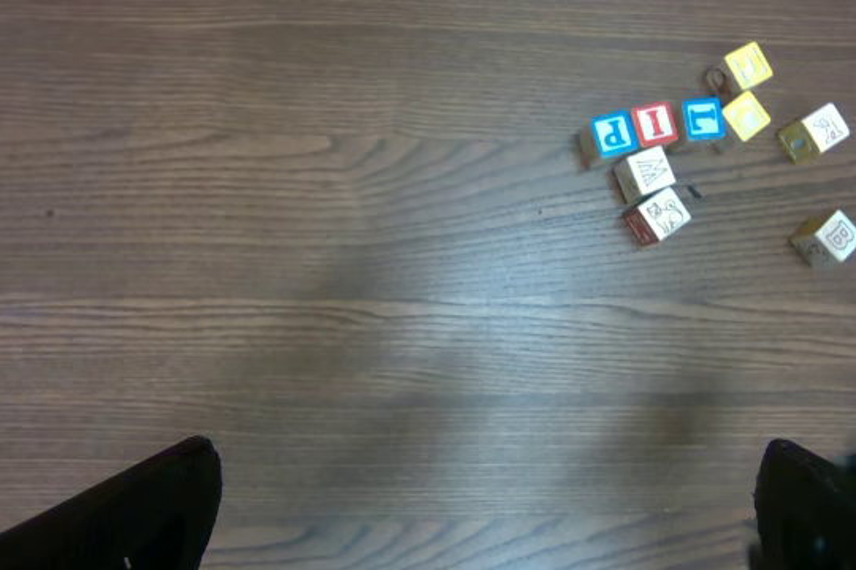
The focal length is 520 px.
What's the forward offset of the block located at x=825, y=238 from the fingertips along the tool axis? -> 11.6 inches
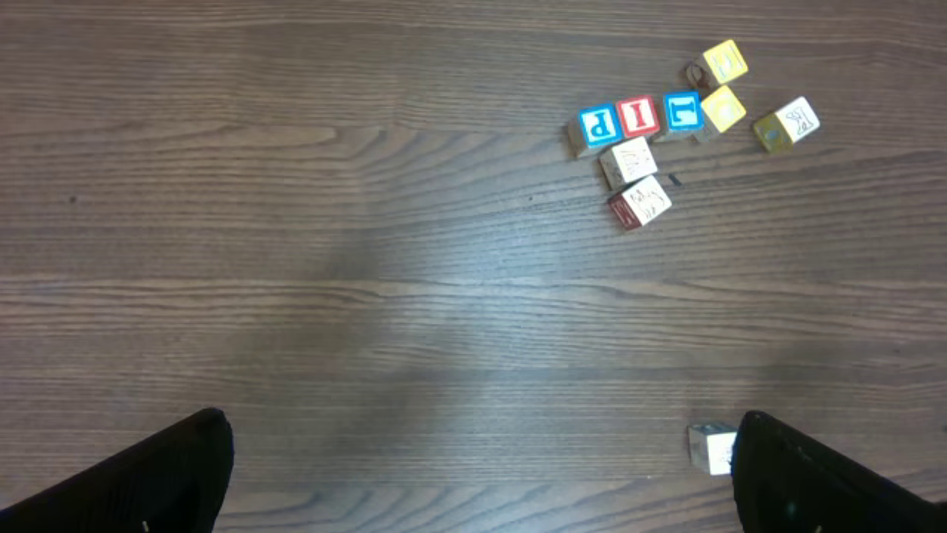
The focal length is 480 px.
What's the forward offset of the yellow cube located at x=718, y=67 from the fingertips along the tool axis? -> 13.8 inches
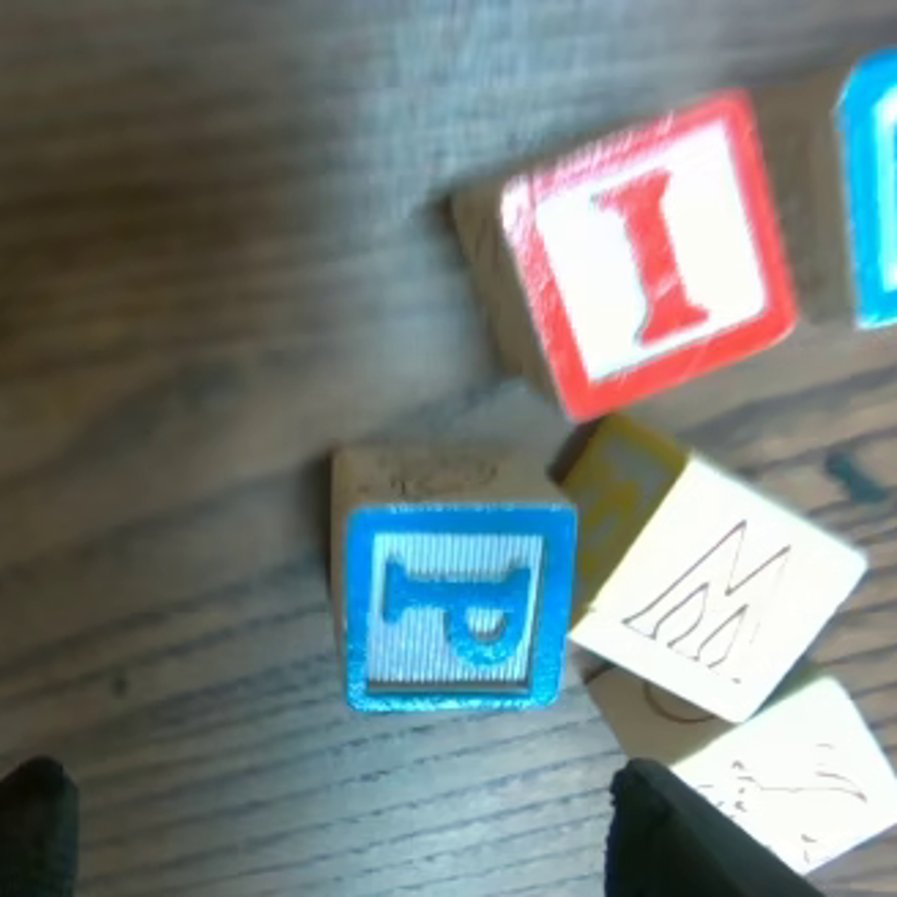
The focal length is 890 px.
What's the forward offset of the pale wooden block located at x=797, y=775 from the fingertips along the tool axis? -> 1.1 inches
